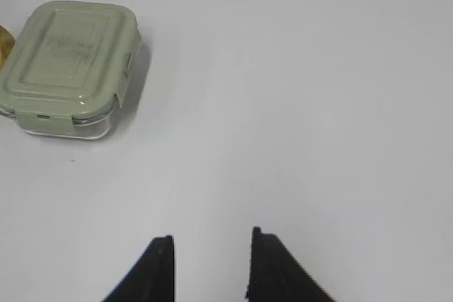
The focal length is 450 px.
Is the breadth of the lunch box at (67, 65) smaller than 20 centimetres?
yes
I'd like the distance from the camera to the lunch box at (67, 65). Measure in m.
0.383 metres
